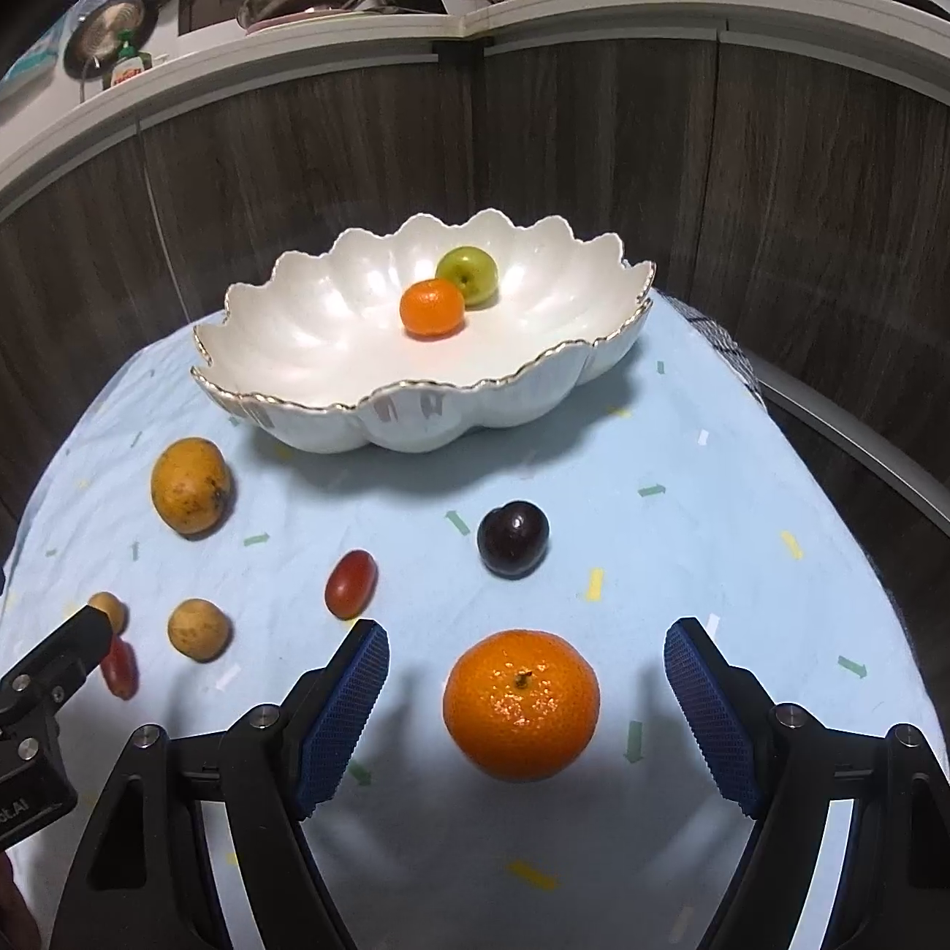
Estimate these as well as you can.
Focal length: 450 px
Toward the white scalloped bowl at (373, 430), how far does the dark plum at (511, 536) need to go in each camera direction: left/right, up/down, forward/back? Report lengths in millimetres. Positive means right and up and forward. Answer in JSON.
Answer: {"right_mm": -55, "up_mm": 41, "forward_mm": 5}
Does the dark plum have a width larger than 10 mm? Answer in JSON.
Answer: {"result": true}
